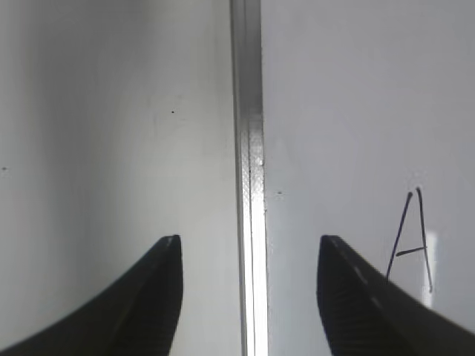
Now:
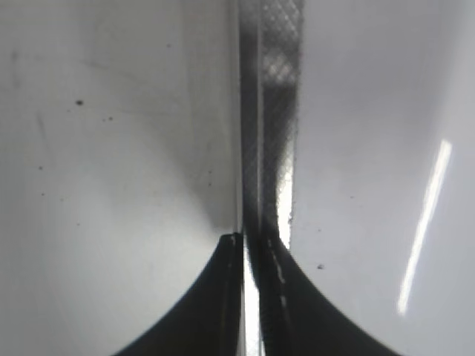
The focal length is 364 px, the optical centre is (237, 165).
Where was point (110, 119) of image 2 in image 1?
[181, 120]
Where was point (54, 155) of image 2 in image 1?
[159, 134]
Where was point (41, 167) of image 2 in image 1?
[153, 139]
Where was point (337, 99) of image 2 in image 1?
[262, 112]
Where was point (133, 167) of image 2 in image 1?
[187, 140]
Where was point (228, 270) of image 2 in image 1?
on the gripper
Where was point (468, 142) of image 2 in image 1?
[314, 130]
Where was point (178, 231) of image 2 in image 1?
[203, 169]
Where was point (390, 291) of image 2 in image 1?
[300, 208]
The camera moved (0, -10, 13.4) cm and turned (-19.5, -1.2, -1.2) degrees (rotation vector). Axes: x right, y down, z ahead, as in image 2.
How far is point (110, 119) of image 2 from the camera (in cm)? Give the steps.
Same point in image 1: (181, 120)
Lens distortion: small
With the camera's turn undone = (181, 120) rotated by (19.5, 1.2, 1.2) degrees = (186, -18)
Disparity in y = -18 - 119 = -137 px
Pixels from centre = -18 - 165 = -183 px
Depth = (focal length * move down - pixels from centre * move ahead) / disparity = (364 * (-10) - (-183) * 13.4) / (-137) = (-3640 - (-2452.2)) / (-137) = -1187.8 / (-137) = 8.7 cm
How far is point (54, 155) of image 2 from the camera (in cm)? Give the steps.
Same point in image 1: (159, 134)
Lens distortion: small
With the camera's turn undone = (159, 134) rotated by (19.5, 1.2, 1.2) degrees = (162, -1)
Disparity in y = -1 - 155 = -156 px
Pixels from centre = -1 - 165 = -166 px
Depth = (focal length * move down - pixels from centre * move ahead) / disparity = (364 * (-10) - (-166) * 13.4) / (-156) = (-3640 - (-2224.4)) / (-156) = -1415.6 / (-156) = 9.1 cm
